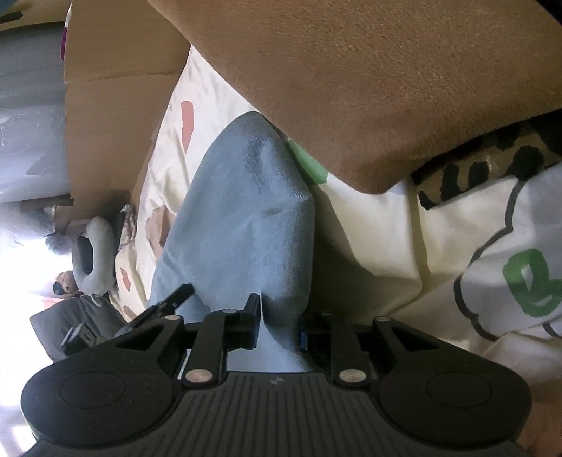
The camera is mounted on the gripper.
From this vantage point, how far off is the spot at <409, 197>? Give it in inches. Use a full sentence.
=> The distance between the lens and the spot at <409, 197> is 4.7 inches.
Need depth of the spot at <298, 439> from the camera. Give it in inches. Use a full sentence.
=> Along the camera's viewing axis, the spot at <298, 439> is 1.5 inches out.
From the camera's point of view, is the spot at <106, 225> or the spot at <68, 178> farther away? Use a full sentence.
=> Of the spot at <68, 178> and the spot at <106, 225>, the one farther from the camera is the spot at <106, 225>.
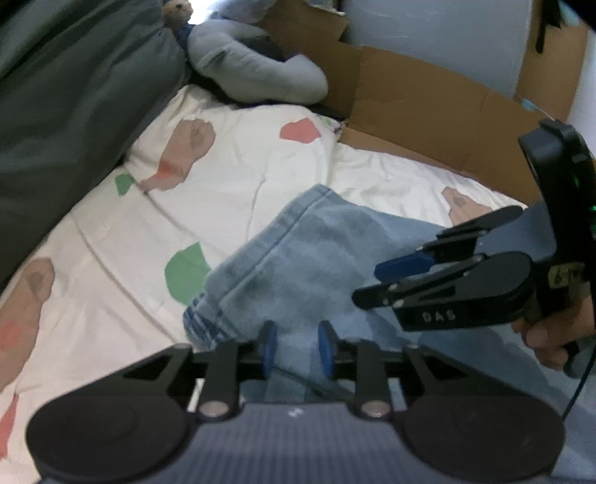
From this vantage point, how far off is the spot at <149, 293>? Give it in inches. Use a full sentence.
=> The distance between the lens and the spot at <149, 293> is 8.7 inches.
Need depth of the spot at <121, 210> from the camera. Give it in inches. Use a full sentence.
=> Along the camera's viewing axis, the spot at <121, 210> is 11.6 inches out.
From the camera's point of view, is the spot at <428, 153> or the spot at <264, 354> farther away? Use a full sentence.
=> Of the spot at <264, 354> and the spot at <428, 153>, the one farther from the camera is the spot at <428, 153>.
